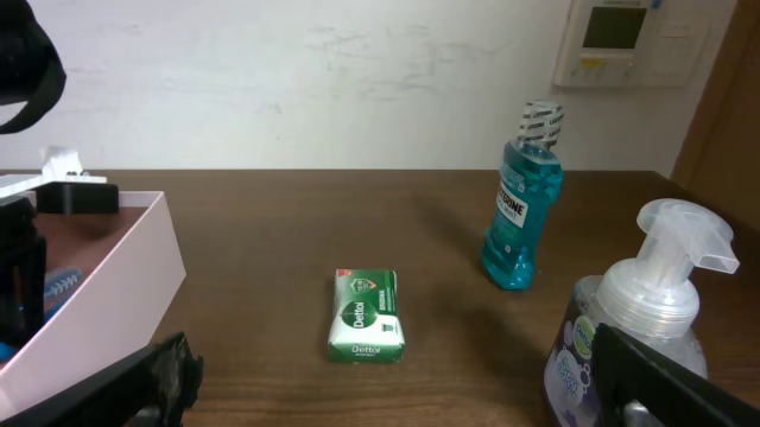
Give your best guess for how wide the green soap packet is. (Unit: m) Answer: About 0.049 m.
From this vantage point, how far off is the teal mouthwash bottle near (531, 170), in m? Answer: About 0.328 m.
Which of these is closer to the viewer: the pump bottle near (643, 300) or the wall thermostat? Answer: The pump bottle.
